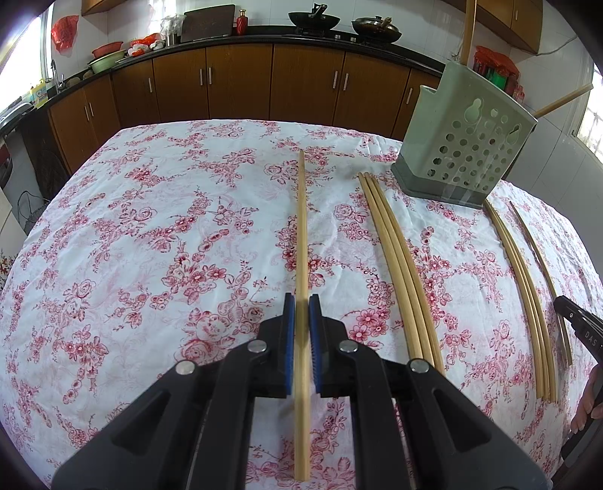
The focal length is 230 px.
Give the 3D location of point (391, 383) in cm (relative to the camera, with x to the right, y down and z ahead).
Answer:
(2.9, 4.5, 6.1)

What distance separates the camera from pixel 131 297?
11.5 centimetres

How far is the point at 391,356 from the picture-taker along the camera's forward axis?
113 millimetres

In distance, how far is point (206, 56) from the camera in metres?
0.864

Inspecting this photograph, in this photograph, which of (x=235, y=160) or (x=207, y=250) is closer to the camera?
(x=207, y=250)

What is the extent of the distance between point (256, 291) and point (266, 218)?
5.9 cm

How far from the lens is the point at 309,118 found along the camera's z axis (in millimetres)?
1186

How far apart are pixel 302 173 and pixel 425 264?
0.133m

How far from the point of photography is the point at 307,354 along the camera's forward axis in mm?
111

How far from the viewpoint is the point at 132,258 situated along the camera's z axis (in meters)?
0.132

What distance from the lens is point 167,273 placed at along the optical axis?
13.0cm

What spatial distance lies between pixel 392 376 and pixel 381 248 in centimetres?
11.1

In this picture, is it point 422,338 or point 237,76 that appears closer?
point 422,338

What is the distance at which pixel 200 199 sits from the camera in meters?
0.174

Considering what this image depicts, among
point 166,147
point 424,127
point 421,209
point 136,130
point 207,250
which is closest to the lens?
point 207,250

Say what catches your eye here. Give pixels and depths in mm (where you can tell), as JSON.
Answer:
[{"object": "perforated utensil holder", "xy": [462, 150], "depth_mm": 163}, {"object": "cutting board", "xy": [207, 22]}, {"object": "dark counter", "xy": [263, 39]}, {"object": "wok", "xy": [312, 19]}, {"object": "lidded pan", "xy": [376, 26]}]

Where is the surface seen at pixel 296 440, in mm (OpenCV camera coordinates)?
(-2, 92, 82)

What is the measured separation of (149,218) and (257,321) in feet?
0.400
